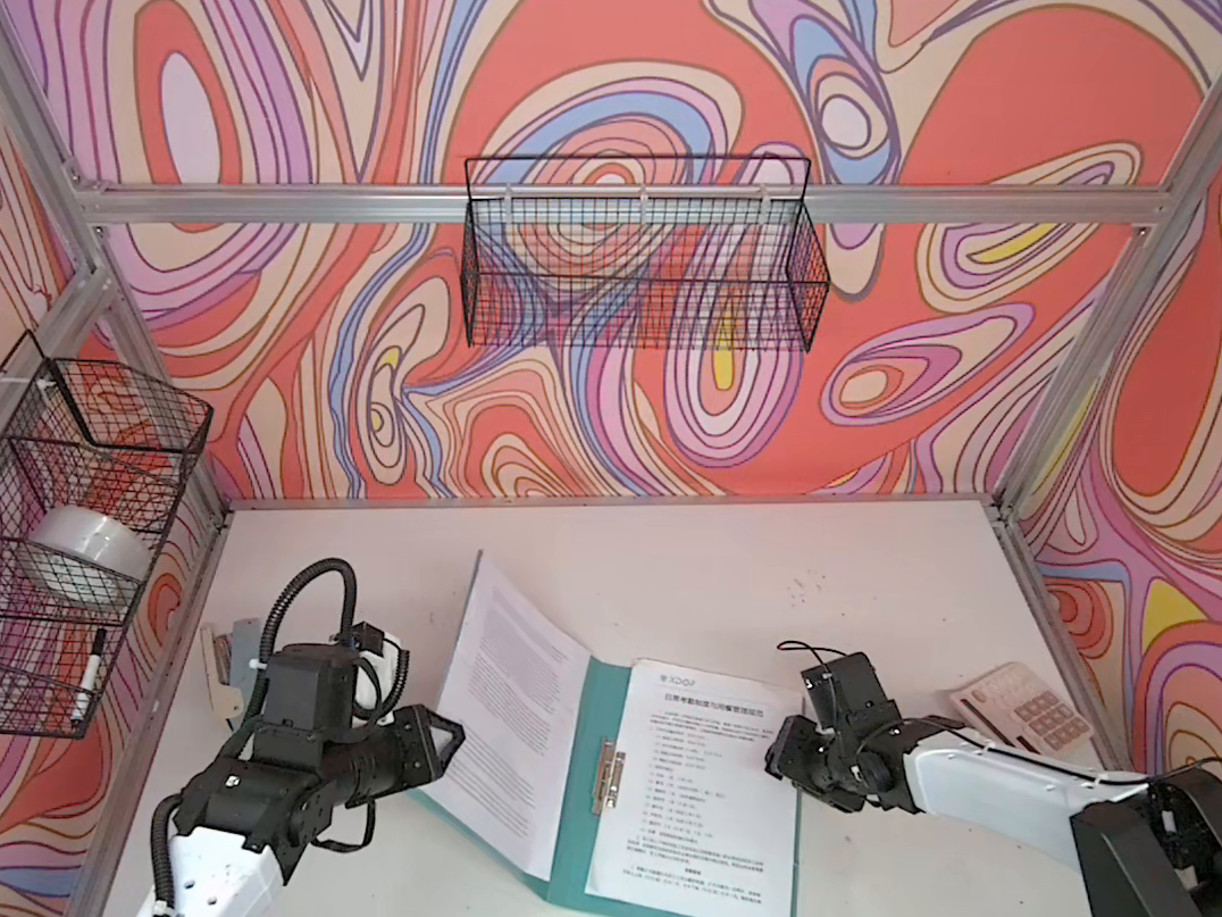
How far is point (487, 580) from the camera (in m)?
0.932
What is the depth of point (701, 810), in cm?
92.0
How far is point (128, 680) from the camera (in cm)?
104.1
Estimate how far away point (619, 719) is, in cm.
99.7
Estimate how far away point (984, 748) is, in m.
0.625
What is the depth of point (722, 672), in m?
1.046
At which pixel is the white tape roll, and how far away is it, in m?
(108, 540), 0.772 m
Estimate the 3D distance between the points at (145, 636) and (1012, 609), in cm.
115.8
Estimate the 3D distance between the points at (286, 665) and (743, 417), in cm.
78.8
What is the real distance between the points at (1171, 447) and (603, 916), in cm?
80.2
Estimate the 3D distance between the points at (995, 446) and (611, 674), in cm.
68.6
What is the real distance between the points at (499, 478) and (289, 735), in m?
0.719
